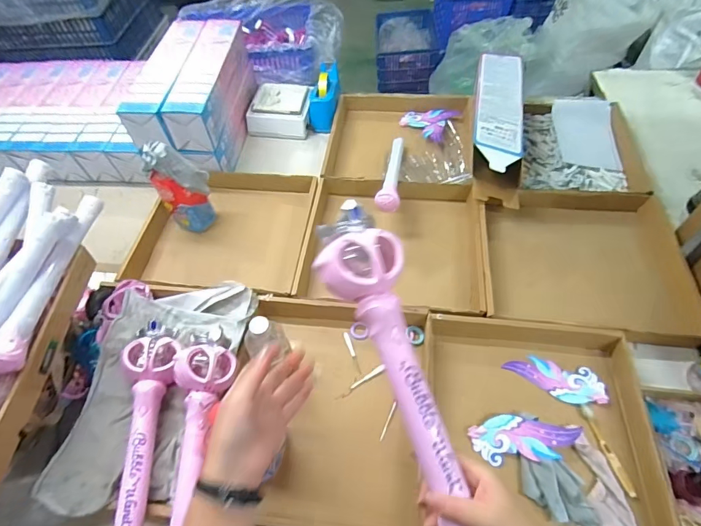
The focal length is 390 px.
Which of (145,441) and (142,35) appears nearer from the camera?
(145,441)

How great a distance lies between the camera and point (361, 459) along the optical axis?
2.140 feet

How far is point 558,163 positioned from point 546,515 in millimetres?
784

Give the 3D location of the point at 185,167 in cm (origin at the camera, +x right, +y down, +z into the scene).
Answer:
(-34.0, -19.7, 81.2)

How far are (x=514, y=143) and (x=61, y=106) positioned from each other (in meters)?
1.201

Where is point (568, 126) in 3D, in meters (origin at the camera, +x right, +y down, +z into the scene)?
(0.578, -0.360, 1.042)

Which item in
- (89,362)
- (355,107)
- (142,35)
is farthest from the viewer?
(142,35)

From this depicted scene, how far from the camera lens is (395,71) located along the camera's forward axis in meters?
2.266

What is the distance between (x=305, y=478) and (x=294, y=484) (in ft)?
0.059

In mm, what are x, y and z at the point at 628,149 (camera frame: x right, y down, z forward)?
(685, -280, 969)

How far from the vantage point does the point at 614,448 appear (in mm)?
651

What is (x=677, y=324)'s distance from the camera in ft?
2.368

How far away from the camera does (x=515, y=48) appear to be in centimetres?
169.5

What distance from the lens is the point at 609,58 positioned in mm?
1667

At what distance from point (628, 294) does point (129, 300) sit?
973mm

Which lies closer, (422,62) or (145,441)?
(145,441)

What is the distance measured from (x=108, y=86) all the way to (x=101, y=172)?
0.295 meters

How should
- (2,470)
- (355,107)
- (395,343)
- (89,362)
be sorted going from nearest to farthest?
(395,343), (2,470), (89,362), (355,107)

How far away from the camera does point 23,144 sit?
1.021m

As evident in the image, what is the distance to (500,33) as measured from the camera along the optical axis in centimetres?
180.0

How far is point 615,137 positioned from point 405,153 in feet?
1.757

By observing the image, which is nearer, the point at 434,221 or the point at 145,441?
the point at 145,441

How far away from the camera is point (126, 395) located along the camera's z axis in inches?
26.69
